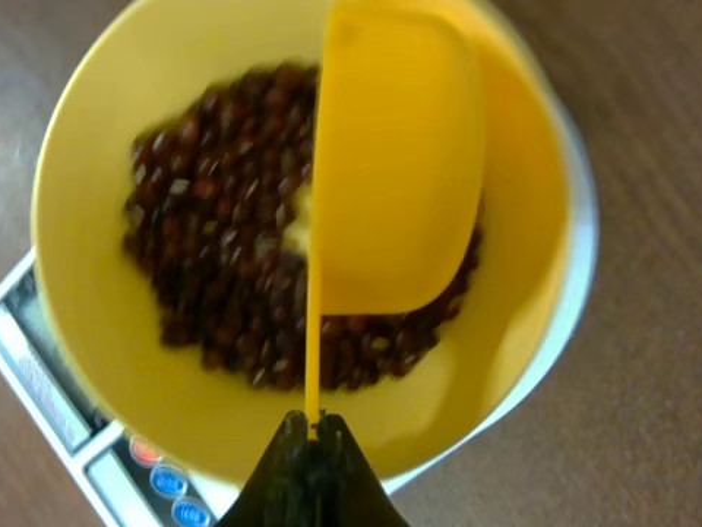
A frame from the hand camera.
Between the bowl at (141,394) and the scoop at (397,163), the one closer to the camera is the scoop.
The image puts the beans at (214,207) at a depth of 136 millimetres.
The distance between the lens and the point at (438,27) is 103 millimetres.
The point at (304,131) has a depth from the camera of 136 millimetres.
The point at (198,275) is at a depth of 137 millimetres.
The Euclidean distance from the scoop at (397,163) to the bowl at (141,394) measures 89 millimetres.
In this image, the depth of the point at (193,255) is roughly 136 millimetres.
